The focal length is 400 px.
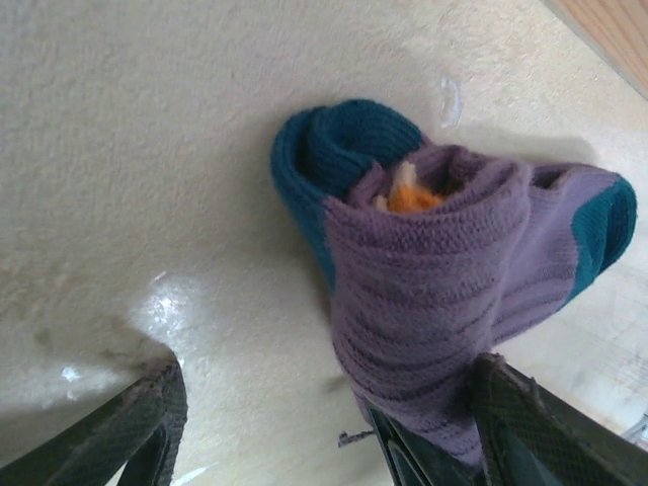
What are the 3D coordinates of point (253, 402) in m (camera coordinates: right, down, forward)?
(-0.019, 0.047, 0.114)

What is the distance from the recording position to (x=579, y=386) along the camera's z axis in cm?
29.7

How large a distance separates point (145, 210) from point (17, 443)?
5.6 centimetres

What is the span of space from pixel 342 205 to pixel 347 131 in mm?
24

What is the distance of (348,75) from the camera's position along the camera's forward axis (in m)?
0.094

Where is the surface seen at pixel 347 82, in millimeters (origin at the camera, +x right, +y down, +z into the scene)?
(7, -38, 94)

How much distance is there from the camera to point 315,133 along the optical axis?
87 mm

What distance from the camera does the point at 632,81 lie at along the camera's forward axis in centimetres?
16.9

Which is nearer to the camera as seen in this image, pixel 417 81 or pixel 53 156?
pixel 53 156

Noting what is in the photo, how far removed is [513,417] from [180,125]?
8.4 cm

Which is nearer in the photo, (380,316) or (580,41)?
(380,316)

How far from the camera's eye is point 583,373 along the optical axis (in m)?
0.292

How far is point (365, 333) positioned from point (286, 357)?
4.0 centimetres

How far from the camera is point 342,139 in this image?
0.303 feet

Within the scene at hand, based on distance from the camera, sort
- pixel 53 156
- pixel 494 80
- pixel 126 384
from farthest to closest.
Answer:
pixel 494 80, pixel 126 384, pixel 53 156

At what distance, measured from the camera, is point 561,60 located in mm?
139

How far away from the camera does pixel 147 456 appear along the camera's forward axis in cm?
7.9

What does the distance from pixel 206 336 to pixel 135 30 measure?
6.7 centimetres

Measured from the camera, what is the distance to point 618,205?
0.506 ft

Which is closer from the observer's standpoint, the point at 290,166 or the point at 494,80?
the point at 290,166

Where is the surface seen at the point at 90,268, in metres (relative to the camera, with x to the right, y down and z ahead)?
(-0.045, 0.006, 0.077)

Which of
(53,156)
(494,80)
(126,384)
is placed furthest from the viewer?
(494,80)

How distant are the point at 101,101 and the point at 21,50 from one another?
1.2 centimetres
